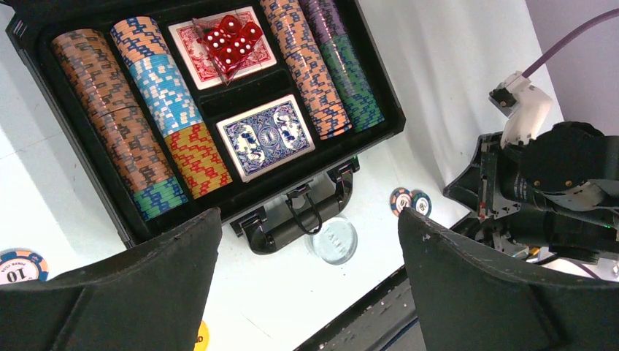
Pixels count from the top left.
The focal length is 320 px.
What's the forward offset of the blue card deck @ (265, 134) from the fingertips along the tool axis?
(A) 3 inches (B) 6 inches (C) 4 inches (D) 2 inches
B
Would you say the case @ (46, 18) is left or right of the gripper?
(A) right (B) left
B
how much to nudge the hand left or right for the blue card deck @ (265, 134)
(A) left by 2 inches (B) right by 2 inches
A
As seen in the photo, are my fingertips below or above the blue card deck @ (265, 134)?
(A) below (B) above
A
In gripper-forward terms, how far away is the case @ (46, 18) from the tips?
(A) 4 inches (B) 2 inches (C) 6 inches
C
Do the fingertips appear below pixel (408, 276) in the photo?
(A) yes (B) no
B
